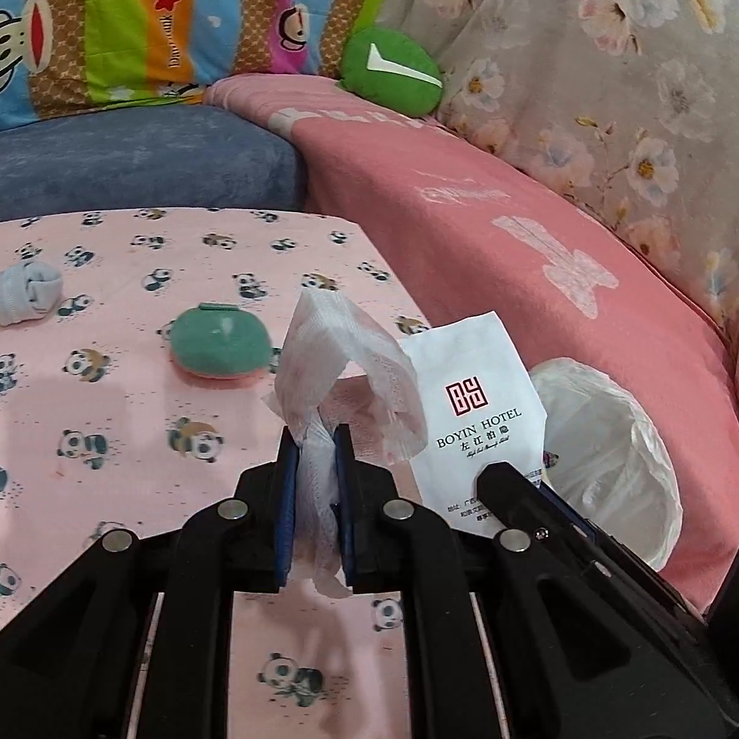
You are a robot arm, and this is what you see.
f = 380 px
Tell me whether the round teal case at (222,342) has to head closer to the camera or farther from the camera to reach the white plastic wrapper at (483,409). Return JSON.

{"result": "closer"}

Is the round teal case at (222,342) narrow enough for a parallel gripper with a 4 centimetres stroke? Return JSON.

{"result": false}

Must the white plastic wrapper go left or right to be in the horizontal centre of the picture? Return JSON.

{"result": "left"}

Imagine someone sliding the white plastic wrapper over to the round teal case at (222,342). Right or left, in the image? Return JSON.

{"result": "left"}

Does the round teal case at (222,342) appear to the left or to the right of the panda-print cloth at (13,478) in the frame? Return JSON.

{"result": "right"}

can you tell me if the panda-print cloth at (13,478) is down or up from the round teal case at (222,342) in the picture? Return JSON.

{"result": "down"}

